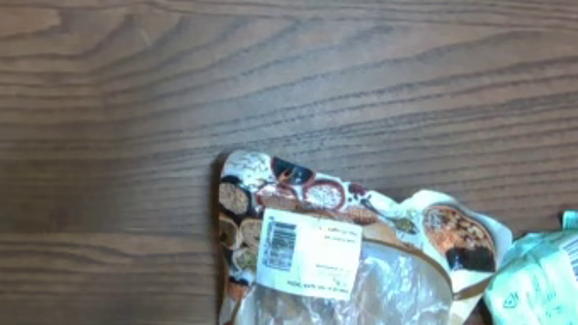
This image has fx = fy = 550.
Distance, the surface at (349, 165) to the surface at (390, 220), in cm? It comes to 5.3 centimetres.
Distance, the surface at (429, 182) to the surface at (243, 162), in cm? It comes to 11.9 centimetres.
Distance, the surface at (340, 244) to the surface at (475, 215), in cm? It comes to 7.0 centimetres.
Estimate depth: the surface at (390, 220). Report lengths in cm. It's roughly 28.0 centimetres from the lens.
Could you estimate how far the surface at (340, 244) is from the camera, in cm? Depth: 27.2 centimetres.
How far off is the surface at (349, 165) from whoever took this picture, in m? About 0.323 metres from the camera.
